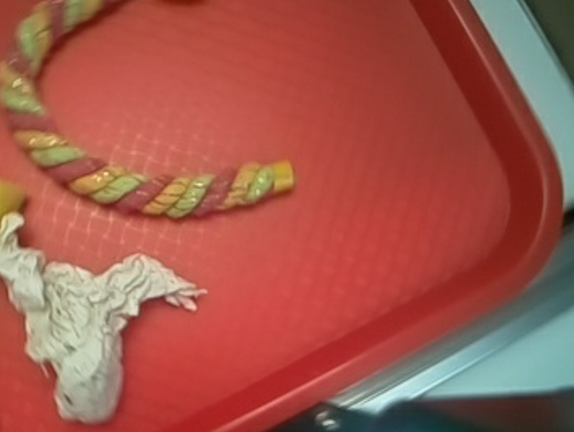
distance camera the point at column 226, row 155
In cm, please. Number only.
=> 25.6
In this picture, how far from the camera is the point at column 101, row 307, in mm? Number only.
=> 204
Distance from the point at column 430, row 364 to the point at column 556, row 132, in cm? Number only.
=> 13.7
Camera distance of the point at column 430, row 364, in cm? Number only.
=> 25.8
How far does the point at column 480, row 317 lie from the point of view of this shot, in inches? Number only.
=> 10.6
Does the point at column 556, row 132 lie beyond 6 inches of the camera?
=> Yes
